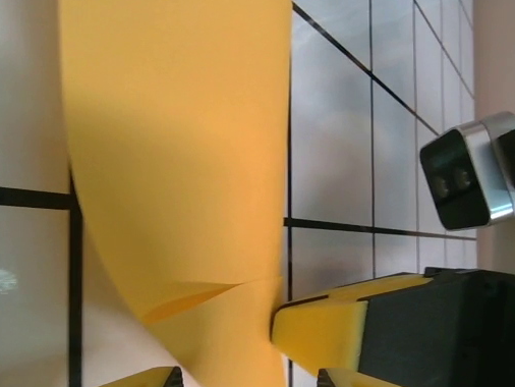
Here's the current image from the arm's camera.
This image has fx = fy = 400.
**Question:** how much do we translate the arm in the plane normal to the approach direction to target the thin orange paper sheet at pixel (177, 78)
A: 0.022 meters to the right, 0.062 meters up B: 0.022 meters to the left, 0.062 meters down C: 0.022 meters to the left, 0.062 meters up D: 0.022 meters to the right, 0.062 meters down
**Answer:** C: 0.022 meters to the left, 0.062 meters up

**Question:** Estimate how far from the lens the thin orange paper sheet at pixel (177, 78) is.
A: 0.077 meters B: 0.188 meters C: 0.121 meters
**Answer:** C: 0.121 meters

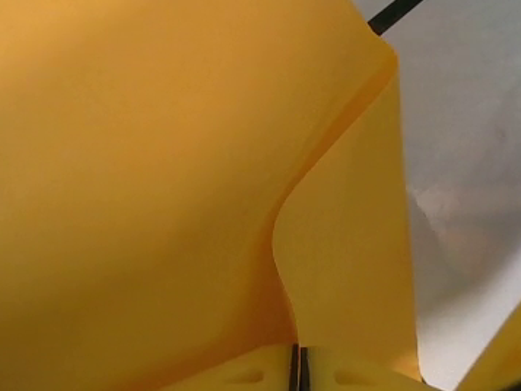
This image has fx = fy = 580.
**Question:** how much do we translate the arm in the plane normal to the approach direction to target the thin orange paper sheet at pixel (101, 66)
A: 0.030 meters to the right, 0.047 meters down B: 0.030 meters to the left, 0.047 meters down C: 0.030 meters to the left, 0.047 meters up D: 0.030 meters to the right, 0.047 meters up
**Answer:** C: 0.030 meters to the left, 0.047 meters up

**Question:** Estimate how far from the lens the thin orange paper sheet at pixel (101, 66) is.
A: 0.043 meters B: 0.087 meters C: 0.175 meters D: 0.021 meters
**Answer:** B: 0.087 meters

